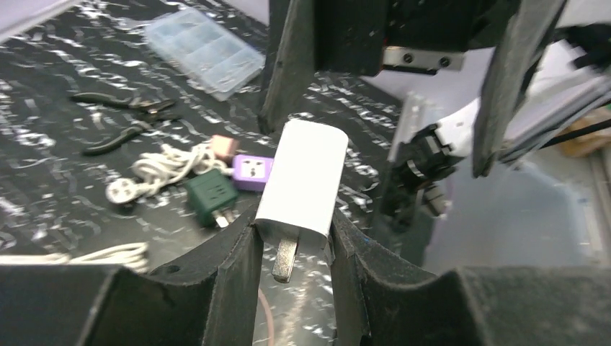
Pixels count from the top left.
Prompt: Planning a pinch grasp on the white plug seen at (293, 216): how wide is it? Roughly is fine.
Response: 1 inch.

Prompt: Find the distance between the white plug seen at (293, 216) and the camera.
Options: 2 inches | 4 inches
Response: 4 inches

